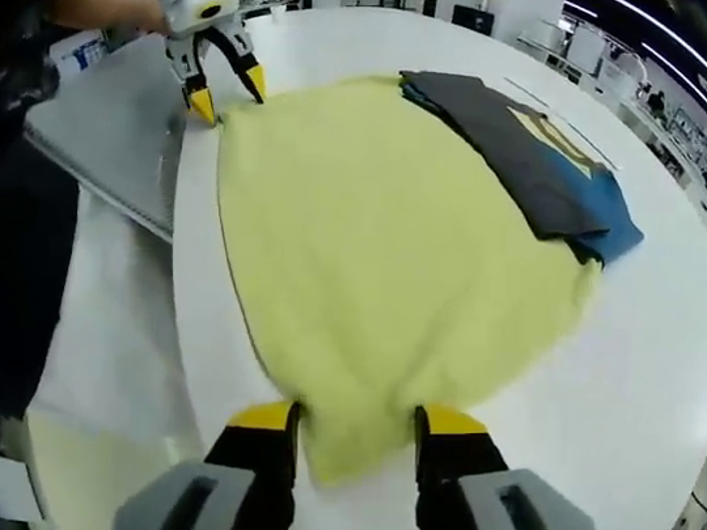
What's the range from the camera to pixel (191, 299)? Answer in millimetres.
~142mm
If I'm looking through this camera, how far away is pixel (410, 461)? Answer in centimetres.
~10.1cm
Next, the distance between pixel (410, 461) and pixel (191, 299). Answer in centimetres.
~14.6cm
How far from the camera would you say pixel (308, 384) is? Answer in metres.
~0.120m
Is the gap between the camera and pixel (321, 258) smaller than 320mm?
yes
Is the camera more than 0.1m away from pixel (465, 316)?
yes
